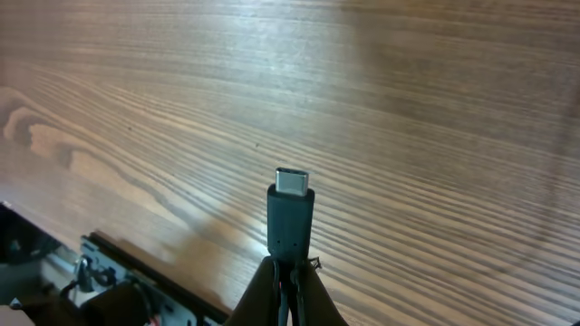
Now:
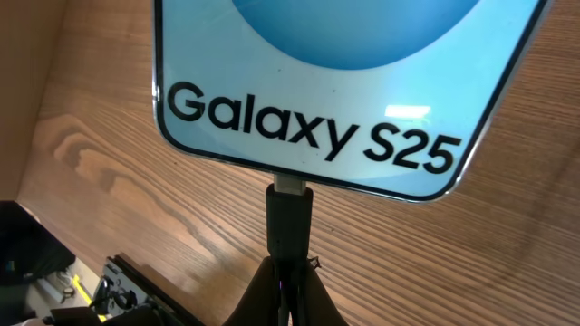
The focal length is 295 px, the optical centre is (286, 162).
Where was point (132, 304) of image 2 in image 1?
[113, 280]
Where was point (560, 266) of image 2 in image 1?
[556, 198]
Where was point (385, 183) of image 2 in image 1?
moved
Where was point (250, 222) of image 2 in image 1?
[218, 184]
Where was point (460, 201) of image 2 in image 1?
[444, 136]
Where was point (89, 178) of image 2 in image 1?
[46, 156]
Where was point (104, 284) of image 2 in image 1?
[84, 263]
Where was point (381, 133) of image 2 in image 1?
moved
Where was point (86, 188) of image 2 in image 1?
[46, 167]
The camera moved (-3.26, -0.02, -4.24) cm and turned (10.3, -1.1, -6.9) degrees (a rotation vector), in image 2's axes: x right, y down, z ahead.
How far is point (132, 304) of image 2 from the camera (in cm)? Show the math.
Match in image 1: (113, 280)
Lens distortion: small
Without the rotation = (113, 280) rotated by (-10.3, 1.1, 6.9) degrees = (89, 321)
Disparity in x = 89 - 132 = -43 px
Pixels from centre = 89 - 286 = -197 px
Depth = (focal length * move right - pixels from centre * move ahead) / disparity = (295 * (-3.26) - (-197) * (-4.24)) / (-43) = (-961.7 - 835.28) / (-43) = -1796.98 / (-43) = 41.8 cm
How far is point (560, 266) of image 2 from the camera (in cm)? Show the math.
Match in image 1: (556, 198)
Lens distortion: small
Without the rotation = (556, 198) rotated by (-10.3, 1.1, 6.9) degrees = (571, 290)
Disparity in y = 290 - 266 = 24 px
Pixels from centre = 290 - 162 = 128 px
Depth = (focal length * move down - pixels from centre * move ahead) / disparity = (295 * (-0.02) - 128 * (-4.24)) / 24 = (-5.9 - (-542.72)) / 24 = 536.82 / 24 = 22.4 cm
